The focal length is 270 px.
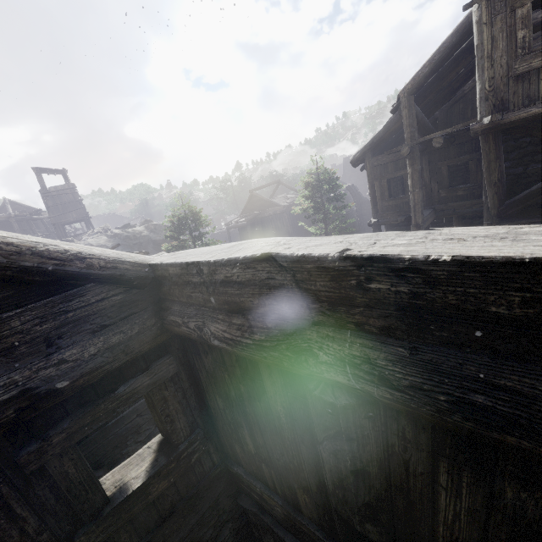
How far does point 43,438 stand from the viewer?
83.8 inches

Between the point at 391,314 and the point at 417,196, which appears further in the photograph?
the point at 417,196

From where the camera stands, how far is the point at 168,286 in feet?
8.00

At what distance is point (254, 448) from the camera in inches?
115

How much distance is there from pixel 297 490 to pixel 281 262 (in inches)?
99.0

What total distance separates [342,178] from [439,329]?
52610 mm

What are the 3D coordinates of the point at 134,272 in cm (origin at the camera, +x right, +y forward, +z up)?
(-123, 245, -1)

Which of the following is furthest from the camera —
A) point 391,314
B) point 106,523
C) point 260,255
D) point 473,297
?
point 106,523

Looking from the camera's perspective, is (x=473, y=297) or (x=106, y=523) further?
(x=106, y=523)

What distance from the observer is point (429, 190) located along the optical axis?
11.7 metres

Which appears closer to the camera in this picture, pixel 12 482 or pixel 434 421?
pixel 434 421

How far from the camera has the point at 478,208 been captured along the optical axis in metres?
10.8

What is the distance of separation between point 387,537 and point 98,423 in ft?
8.06

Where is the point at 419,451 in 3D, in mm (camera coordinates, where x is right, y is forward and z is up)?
(789, 1439, -960)

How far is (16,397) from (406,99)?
1157 cm

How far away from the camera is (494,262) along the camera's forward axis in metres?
0.82

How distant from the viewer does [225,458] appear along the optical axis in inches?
146

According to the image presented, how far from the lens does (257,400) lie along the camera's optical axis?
2369 millimetres

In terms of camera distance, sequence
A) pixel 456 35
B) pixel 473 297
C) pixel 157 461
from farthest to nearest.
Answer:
pixel 456 35 > pixel 157 461 > pixel 473 297

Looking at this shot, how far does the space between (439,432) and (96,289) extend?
2.58m

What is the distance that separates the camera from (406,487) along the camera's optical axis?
1614mm

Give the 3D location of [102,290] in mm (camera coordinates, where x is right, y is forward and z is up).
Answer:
(-1451, 2340, -172)

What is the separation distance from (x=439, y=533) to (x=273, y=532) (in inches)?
102
